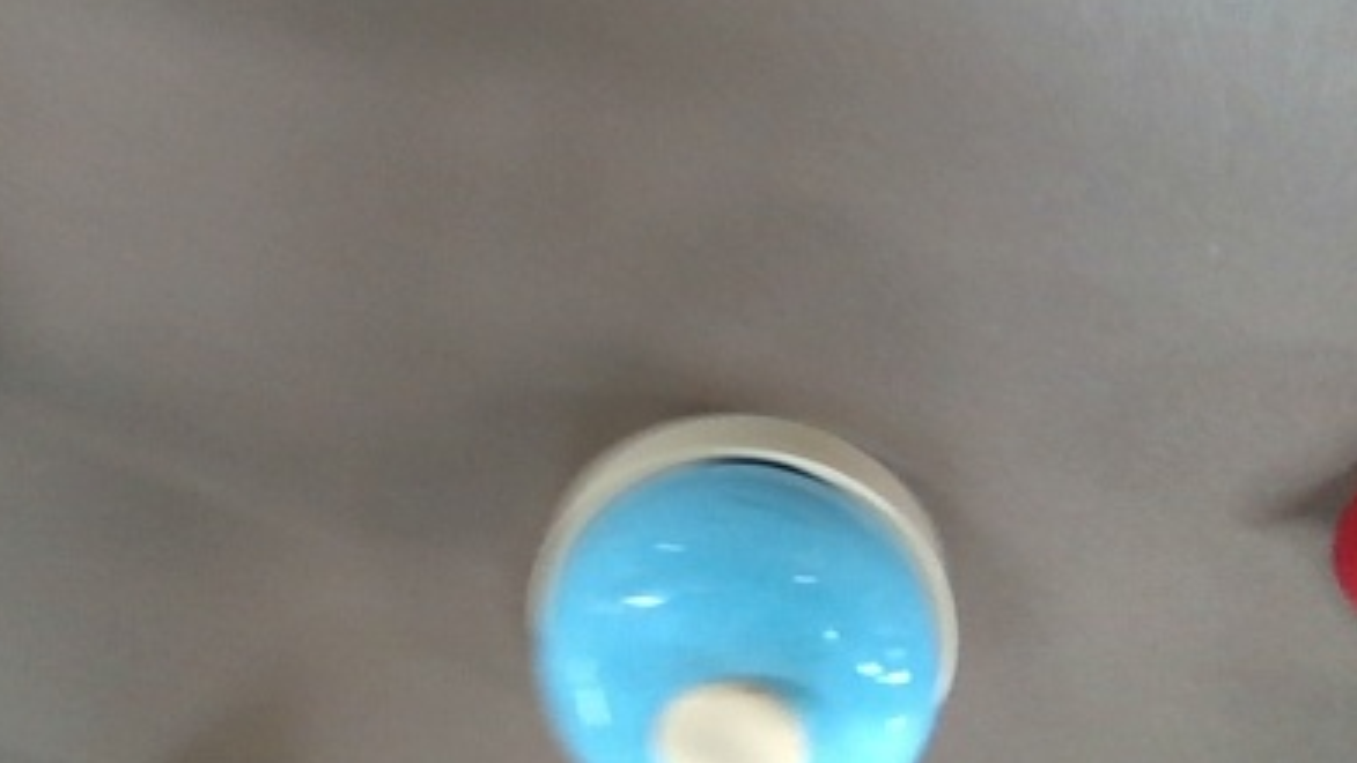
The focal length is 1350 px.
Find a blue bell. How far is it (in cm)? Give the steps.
Pixel: (744, 622)
Opposite edges: (531, 658), (954, 605)
Apparent size = √((954 - 531)² + (658 - 605)²) = 426 px
Physical size ≈ 6.3 cm
Depth = focal length · physical size / apparent size = 1350 · 6.3 / 426 = 20.0 cm
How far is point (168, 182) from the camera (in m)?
0.22
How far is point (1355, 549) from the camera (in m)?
0.18
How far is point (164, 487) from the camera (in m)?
0.23
